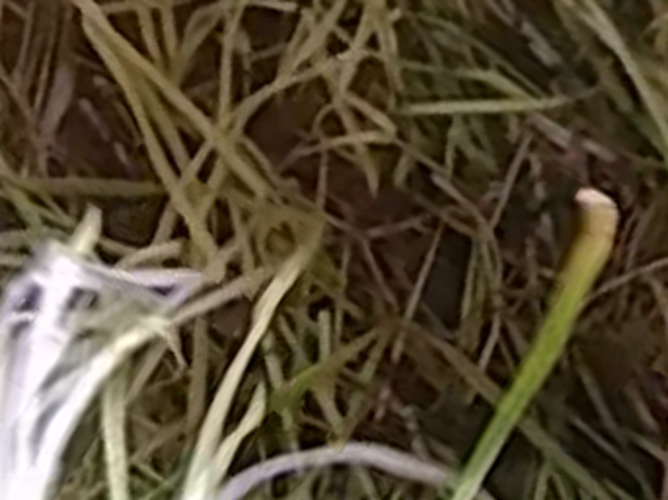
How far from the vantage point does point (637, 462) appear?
27.99 inches

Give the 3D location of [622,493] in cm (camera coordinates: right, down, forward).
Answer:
(13.7, 11.6, 71.4)

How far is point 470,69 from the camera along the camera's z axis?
0.736m

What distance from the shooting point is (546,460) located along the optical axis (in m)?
0.718

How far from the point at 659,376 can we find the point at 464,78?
17.0 centimetres

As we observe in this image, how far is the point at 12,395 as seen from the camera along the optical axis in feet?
1.708

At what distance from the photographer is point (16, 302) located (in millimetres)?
547

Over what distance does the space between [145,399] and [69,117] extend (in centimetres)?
16.5

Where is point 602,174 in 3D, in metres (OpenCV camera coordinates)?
(0.123, -0.034, 0.704)

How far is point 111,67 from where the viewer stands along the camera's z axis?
2.577ft

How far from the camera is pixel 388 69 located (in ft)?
2.517

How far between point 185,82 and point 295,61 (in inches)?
2.32

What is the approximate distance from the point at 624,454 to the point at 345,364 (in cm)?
13.8

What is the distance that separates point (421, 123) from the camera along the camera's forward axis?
762 millimetres

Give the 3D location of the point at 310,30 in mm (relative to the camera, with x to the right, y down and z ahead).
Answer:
(-12, -112, 774)

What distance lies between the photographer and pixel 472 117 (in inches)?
29.17

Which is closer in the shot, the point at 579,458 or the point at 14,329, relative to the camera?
the point at 14,329

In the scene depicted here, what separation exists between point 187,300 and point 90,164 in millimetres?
159

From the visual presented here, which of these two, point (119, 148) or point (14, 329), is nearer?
point (14, 329)

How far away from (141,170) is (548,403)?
0.765 feet
